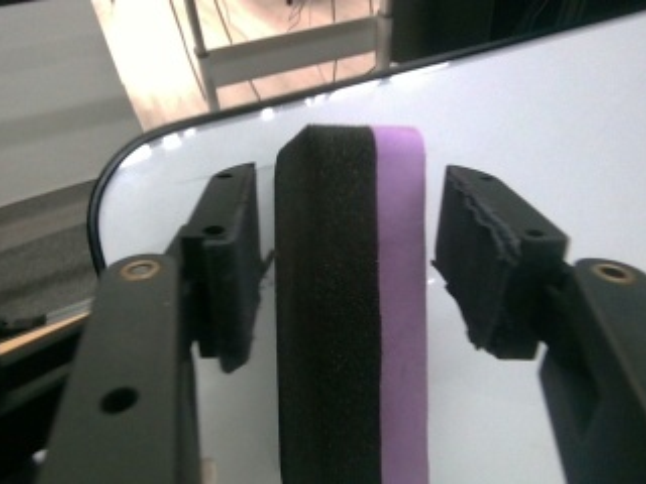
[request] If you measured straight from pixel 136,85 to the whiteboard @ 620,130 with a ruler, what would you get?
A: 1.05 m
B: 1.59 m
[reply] B
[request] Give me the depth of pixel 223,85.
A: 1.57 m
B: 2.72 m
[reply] A
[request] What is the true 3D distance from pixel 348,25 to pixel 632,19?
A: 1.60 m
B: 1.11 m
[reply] A
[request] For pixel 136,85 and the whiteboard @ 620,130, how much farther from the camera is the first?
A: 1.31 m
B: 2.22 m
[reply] A
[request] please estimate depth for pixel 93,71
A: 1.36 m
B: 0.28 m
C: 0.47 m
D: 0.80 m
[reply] A
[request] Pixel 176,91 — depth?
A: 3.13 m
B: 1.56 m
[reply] B
